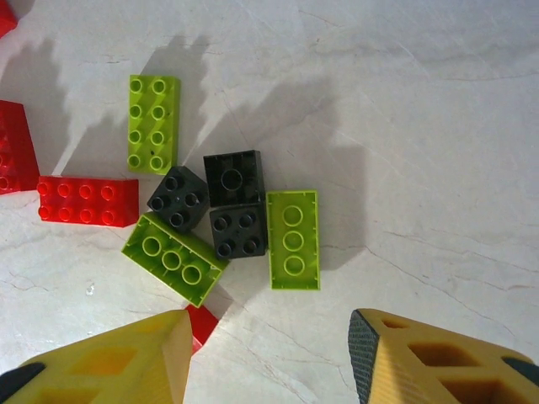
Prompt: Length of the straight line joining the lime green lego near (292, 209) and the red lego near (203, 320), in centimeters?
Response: Around 9.6 centimeters.

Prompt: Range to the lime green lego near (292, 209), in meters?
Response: I'd estimate 0.208 meters.

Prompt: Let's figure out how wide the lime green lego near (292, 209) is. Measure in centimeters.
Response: About 3.1 centimeters across.

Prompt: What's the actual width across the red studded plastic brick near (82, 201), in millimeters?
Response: It measures about 30 millimeters.

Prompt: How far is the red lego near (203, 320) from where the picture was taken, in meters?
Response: Roughly 0.223 meters.

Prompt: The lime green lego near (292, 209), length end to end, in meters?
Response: I'd say 0.062 meters.

